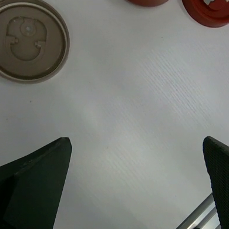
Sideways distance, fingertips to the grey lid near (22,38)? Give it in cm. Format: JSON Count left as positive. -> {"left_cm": 15.5}
